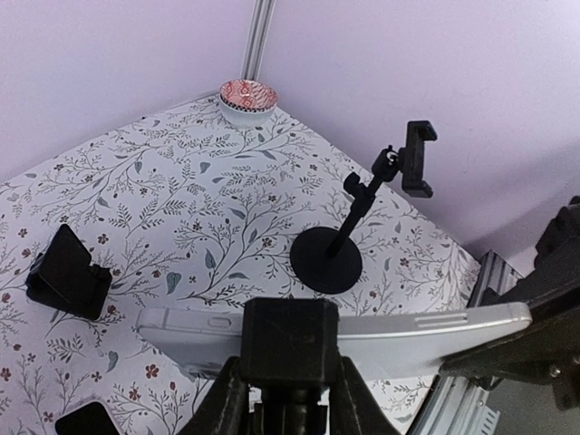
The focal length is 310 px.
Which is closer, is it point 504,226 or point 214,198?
point 214,198

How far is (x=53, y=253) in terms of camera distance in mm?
257

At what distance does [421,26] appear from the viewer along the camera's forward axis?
0.46 meters

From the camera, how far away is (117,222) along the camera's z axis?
0.41 m

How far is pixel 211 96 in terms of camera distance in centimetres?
68.7

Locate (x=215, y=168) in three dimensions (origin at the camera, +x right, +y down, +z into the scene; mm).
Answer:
(-127, -80, 532)

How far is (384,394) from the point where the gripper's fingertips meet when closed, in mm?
333

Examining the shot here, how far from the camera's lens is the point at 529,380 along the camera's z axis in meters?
0.10

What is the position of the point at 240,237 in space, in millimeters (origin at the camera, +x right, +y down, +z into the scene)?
(-69, 36, 451)

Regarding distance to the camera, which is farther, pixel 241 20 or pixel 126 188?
pixel 241 20

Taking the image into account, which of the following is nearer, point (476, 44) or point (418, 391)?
point (418, 391)

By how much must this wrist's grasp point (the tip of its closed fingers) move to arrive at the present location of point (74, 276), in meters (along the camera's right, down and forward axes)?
(-0.242, 0.021, 0.197)

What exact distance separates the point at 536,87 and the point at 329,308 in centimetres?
55.8

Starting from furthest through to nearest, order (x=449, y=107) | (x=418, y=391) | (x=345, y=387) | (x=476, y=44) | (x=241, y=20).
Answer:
(x=241, y=20), (x=449, y=107), (x=476, y=44), (x=418, y=391), (x=345, y=387)

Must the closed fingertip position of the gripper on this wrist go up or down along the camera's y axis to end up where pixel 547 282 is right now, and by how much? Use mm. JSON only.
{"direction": "up", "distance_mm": 24}

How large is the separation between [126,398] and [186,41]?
62.9cm

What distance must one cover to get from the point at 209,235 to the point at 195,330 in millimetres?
362

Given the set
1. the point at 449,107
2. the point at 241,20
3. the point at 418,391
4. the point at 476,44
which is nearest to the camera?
the point at 418,391

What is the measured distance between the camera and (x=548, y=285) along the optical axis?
0.297 feet

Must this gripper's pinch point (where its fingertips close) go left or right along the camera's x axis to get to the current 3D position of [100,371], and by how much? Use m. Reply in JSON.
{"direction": "left", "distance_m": 0.215}

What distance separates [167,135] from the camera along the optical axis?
1.833ft

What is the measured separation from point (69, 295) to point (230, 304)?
0.658 feet

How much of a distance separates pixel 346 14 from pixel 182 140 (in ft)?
1.37

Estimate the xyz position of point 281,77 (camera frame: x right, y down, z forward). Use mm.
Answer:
(-15, -338, 721)

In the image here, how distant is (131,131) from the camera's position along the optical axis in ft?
1.78

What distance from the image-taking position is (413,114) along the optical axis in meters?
0.56

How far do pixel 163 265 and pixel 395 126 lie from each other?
1.674ft
